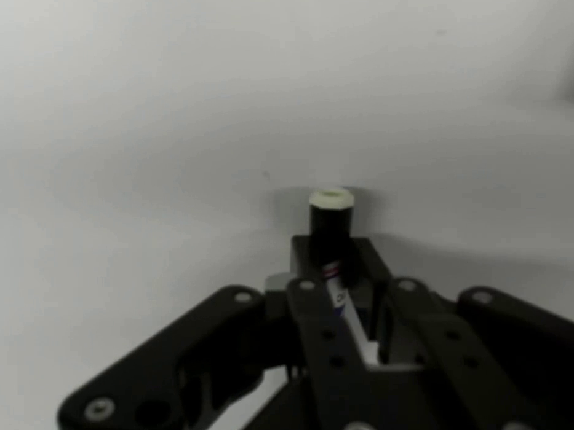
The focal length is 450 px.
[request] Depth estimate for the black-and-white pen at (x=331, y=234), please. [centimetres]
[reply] 16.8 cm
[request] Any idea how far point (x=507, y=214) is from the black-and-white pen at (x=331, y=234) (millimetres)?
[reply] 70 mm
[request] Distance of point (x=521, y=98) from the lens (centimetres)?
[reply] 16.8 cm
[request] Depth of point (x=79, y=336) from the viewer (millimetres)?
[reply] 213 mm
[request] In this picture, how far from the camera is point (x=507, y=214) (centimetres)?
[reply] 18.2 cm
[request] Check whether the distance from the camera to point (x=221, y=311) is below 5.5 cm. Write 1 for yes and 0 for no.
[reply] 0
